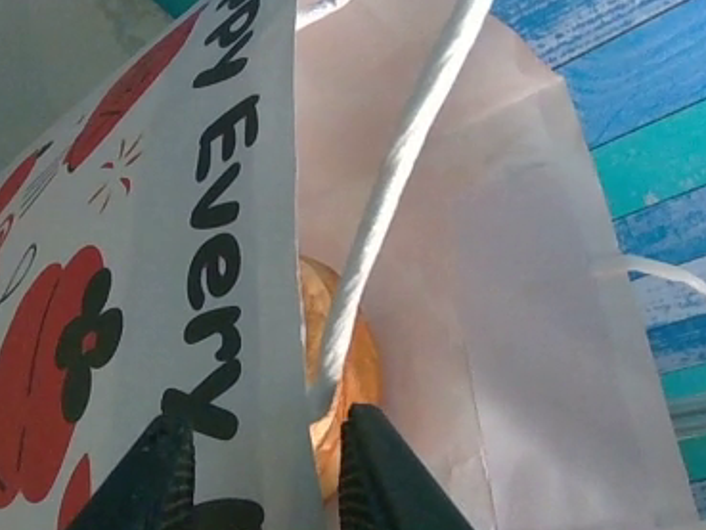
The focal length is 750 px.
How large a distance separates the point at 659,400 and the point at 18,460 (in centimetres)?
16.2

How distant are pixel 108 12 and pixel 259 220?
415 millimetres

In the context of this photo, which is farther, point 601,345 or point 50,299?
point 601,345

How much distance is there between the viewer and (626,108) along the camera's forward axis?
613 mm

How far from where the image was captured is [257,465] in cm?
10.3

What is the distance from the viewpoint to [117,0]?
483mm

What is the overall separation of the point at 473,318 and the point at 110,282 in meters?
0.132

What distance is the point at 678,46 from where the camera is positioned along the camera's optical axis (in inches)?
22.19

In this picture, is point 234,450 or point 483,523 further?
point 483,523

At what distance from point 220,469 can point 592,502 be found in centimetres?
13.6

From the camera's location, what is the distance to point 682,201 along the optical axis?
2.295 feet

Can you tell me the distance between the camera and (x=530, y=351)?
23.4 cm

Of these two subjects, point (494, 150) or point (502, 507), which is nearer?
point (502, 507)

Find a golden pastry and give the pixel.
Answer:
(358,372)

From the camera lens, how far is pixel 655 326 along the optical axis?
0.855 m

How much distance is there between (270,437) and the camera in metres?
0.103

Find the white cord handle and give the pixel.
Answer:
[452,54]

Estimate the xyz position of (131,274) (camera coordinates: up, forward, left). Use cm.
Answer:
(-0.2, 14.4, 4.4)

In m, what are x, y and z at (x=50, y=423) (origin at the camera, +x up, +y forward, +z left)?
(-0.032, 0.148, 0.061)
